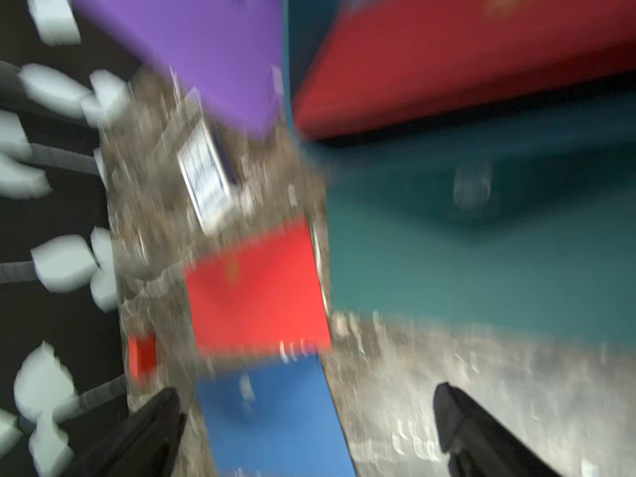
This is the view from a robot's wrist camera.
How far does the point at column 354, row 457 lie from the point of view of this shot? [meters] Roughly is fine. I'd say 0.23 meters.
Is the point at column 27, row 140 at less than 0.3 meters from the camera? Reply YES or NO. NO.
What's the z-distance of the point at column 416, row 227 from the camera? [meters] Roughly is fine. About 0.20 meters from the camera.
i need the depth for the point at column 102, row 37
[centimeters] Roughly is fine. It's 39 centimeters away.
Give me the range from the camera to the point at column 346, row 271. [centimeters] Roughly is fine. It's about 23 centimeters away.
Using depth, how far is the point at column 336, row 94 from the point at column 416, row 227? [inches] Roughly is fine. The distance is about 4 inches.
